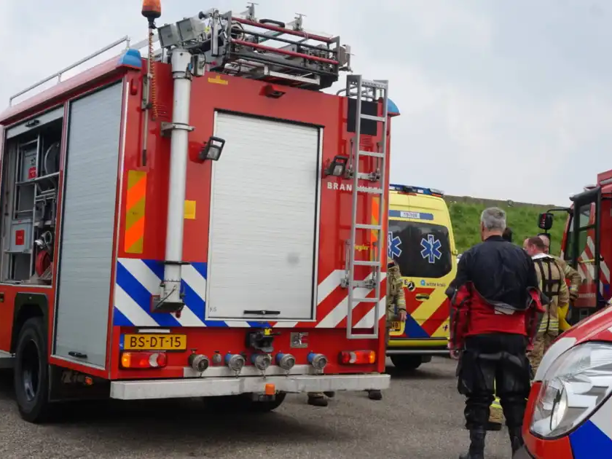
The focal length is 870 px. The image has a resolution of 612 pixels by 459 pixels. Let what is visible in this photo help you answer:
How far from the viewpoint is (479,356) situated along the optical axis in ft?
19.6

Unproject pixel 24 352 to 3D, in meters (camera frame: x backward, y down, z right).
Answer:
(-7.96, 1.10, -2.51)

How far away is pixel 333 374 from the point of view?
7.24 meters

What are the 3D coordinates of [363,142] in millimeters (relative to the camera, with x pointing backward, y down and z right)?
(-7446, -743, 488)

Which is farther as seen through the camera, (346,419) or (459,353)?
(346,419)

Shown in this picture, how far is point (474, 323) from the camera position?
6006 mm

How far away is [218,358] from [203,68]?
7.28 ft

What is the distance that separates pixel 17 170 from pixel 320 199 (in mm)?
3598

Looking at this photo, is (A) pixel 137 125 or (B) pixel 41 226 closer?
(A) pixel 137 125

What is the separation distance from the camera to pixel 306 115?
7248mm

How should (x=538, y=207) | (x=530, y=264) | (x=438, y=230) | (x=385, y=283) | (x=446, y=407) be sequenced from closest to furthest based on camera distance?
(x=530, y=264) → (x=385, y=283) → (x=446, y=407) → (x=438, y=230) → (x=538, y=207)

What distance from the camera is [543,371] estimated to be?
10.5 ft

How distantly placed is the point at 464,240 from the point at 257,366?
18.9 m

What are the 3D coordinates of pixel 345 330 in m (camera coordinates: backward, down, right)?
(-7.36, 0.85, 0.33)

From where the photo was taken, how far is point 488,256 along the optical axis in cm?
598

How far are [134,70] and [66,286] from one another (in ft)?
6.22

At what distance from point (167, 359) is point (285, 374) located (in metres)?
0.99

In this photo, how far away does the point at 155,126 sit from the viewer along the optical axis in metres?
6.65

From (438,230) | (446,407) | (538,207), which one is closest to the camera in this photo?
(446,407)

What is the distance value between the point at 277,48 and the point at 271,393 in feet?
9.02

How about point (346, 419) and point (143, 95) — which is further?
point (346, 419)

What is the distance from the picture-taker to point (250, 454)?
663 centimetres

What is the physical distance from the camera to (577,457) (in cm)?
272
